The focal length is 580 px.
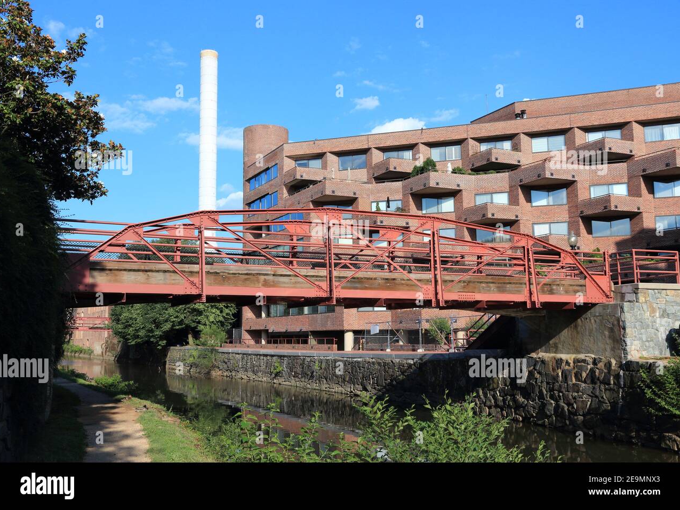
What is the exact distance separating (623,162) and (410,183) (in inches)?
579

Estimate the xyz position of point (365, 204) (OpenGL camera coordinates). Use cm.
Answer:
(189, 379, -4394)

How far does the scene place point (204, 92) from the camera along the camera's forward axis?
58.2 m

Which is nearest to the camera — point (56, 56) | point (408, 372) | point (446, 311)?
point (56, 56)

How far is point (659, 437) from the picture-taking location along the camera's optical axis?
50.7ft

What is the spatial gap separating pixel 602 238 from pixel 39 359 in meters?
37.4

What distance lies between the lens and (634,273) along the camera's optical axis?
61.0 ft

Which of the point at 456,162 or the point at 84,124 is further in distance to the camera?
the point at 456,162

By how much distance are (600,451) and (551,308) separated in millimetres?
4794

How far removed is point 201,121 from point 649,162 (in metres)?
40.0

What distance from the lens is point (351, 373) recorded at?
101ft

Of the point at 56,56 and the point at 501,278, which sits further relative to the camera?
the point at 501,278

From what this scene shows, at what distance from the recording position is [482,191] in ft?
140

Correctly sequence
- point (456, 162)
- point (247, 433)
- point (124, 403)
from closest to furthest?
point (247, 433) → point (124, 403) → point (456, 162)

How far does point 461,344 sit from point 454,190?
15.3m

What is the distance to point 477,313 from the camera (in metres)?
38.8

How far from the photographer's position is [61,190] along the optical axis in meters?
15.7

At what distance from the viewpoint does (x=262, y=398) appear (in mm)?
31096

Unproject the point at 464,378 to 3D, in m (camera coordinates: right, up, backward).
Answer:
(5.00, -4.96, -23.48)

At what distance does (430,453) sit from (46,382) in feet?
25.2

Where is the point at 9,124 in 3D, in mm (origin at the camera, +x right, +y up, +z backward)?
(-6938, 2748, -12261)

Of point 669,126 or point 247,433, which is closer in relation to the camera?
point 247,433

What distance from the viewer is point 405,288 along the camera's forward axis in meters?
15.8
